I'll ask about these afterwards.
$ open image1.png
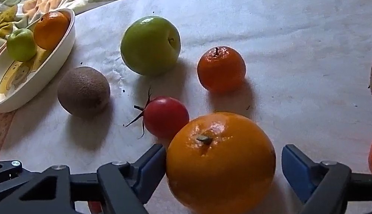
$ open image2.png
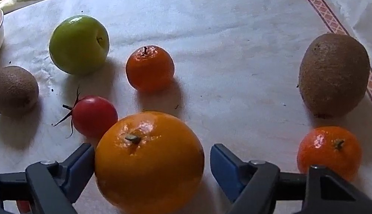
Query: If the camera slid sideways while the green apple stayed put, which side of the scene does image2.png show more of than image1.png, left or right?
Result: right
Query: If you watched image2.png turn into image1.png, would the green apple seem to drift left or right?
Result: right
